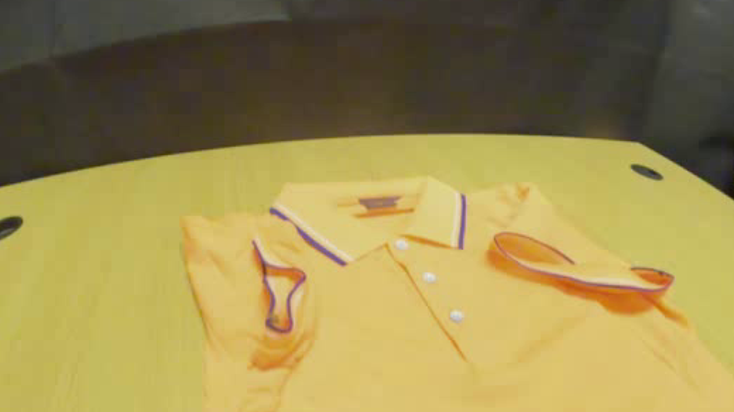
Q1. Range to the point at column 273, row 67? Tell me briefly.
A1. Approximately 23 inches.

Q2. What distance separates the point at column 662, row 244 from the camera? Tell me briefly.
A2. Roughly 15 inches from the viewpoint.

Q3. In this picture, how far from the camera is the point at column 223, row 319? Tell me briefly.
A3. About 10 inches.

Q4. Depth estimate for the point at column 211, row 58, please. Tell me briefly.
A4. 22 inches or so.

